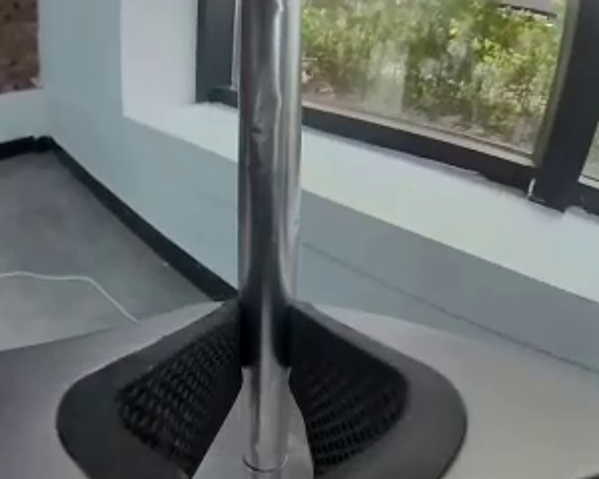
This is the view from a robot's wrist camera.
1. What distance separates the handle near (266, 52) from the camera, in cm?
8.5 cm.
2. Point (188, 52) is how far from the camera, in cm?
71.7 cm.
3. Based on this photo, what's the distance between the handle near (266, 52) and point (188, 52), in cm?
84.3 cm.
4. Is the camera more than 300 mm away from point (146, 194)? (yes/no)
Yes.
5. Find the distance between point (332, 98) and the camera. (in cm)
73.6 cm.
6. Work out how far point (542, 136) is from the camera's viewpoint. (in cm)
47.4 cm.
